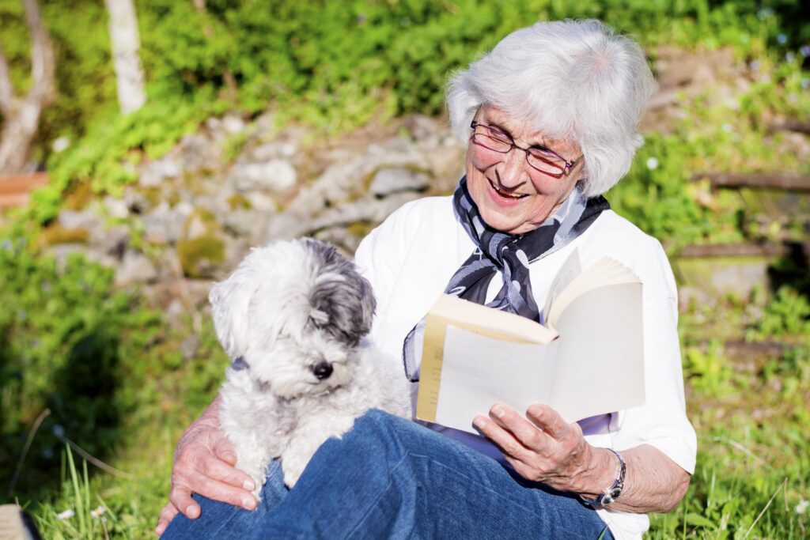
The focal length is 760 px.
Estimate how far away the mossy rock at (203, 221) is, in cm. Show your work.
Edges: (183, 225), (219, 225)
True span ≈ 30.3 cm
Apparent span = 219 - 183 = 36 px
Depth = focal length * true span / apparent span = 760 * 30.3 / 36 = 639.7 cm
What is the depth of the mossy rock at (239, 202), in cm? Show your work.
Edges: (228, 203), (250, 202)
True span ≈ 19.3 cm
Apparent span = sqrt((250 - 228)^2 + (203 - 202)^2) = 22 px
Depth = focal length * true span / apparent span = 760 * 19.3 / 22 = 666.7 cm
